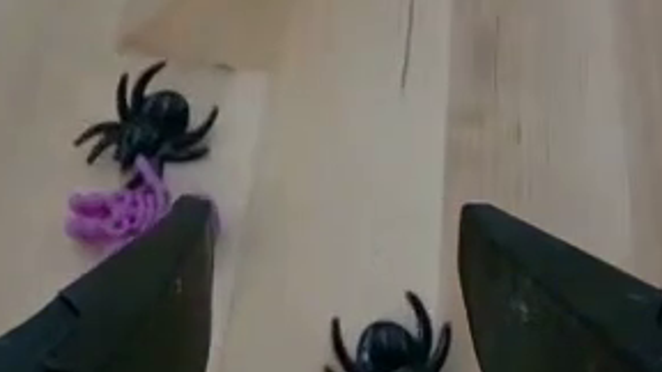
distance camera the black spider at 396,370
Give it in inches.
Answer:
6.4 inches.
Next, the distance between the point at 403,8 and the black spider at 396,370. Give it in inches.
Answer:
3.8 inches.
For this image, determine the depth of the point at 288,214. Give it in inches.
Answer:
7.0 inches.
I'd like the distance from the camera to the point at 410,40. Give it in inches.
Answer:
7.8 inches.
Work out how far the point at 357,143 is from the point at 605,292. Give it in inches.
Answer:
4.3 inches.
How far does the point at 534,97 lie from the point of view of this shot? Give it in inches.
Answer:
7.6 inches.
The point at 288,214 and the point at 534,97: distance? Give it in inches.
Answer:
2.8 inches.
Please compute the straight-line distance between the point at 617,288 and the point at 410,40. Give it in inches.
Answer:
5.0 inches.
